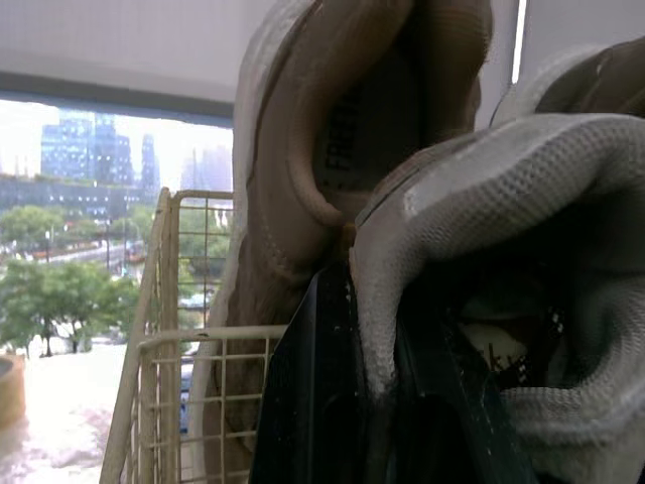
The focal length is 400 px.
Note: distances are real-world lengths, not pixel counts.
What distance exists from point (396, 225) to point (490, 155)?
0.71 inches

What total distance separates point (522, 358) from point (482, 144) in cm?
4.8

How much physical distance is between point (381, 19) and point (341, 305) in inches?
2.61

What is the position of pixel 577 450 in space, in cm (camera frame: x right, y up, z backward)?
(3.8, -3.1, -5.9)

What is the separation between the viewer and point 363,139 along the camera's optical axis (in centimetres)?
12.7

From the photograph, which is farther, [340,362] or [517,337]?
[517,337]

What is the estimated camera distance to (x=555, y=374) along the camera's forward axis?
8.0 cm

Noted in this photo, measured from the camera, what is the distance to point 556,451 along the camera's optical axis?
0.061 m

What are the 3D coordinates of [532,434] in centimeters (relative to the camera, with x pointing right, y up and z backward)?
(3.3, -3.1, -6.2)

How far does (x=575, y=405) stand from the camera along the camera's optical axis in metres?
0.060

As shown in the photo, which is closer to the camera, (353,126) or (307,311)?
(307,311)

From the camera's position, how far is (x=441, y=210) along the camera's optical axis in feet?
0.198

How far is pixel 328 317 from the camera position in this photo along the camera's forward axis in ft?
0.211

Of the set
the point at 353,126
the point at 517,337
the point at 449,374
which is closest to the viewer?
the point at 449,374

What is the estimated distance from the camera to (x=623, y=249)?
0.069 metres

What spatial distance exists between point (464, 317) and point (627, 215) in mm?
37

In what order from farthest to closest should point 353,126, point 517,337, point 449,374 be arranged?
1. point 353,126
2. point 517,337
3. point 449,374

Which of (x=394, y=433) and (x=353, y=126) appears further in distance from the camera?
(x=353, y=126)

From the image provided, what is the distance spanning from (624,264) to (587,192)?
18mm

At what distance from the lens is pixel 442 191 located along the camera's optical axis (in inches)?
2.42

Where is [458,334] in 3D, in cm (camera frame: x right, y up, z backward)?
(2.1, -1.5, -6.3)

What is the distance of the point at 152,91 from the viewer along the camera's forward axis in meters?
0.781

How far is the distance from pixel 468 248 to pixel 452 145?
0.80 inches
